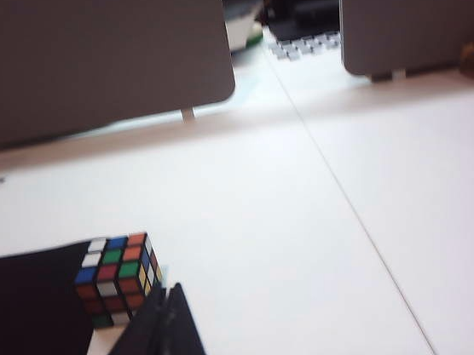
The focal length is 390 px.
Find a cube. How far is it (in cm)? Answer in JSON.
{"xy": [118, 273], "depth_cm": 32.8}
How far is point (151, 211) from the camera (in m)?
0.505
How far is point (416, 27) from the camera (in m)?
0.675
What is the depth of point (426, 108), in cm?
60.9
